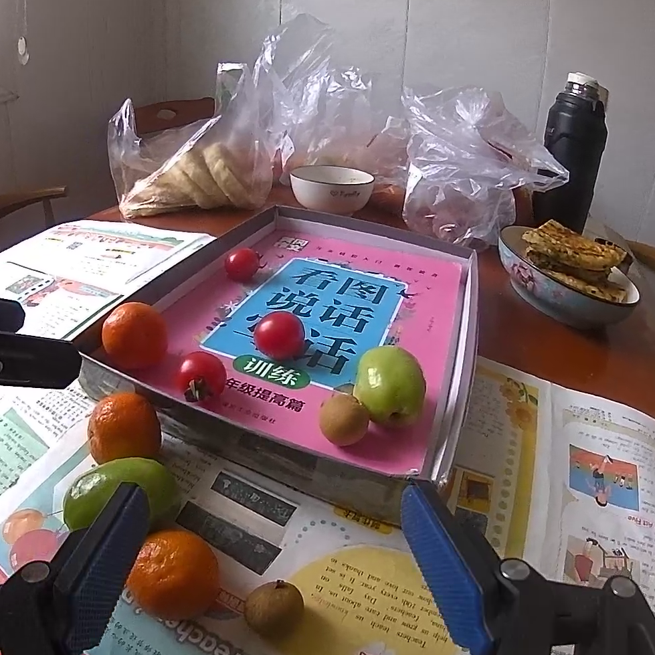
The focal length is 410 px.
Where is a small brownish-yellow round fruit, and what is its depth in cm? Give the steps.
Location: (343, 418)
Edges: (326, 401), (360, 439)
Size in the image = √((360 − 326)² + (439 − 401)²) = 51 px
True size ≈ 2.6 cm
Distance = focal length × true size ÷ size in the image = 410 × 2.6 ÷ 51 = 20.9 cm
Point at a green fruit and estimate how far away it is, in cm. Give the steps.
Location: (391, 388)
Edges: (356, 380), (426, 391)
Size in the image = √((426 − 356)² + (391 − 380)²) = 71 px
True size ≈ 3.7 cm
Distance = focal length × true size ÷ size in the image = 410 × 3.7 ÷ 71 = 21.4 cm
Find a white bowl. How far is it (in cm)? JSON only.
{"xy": [321, 189], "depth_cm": 46.9}
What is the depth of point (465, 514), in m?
0.191
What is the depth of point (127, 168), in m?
0.500
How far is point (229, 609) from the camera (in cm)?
15.5
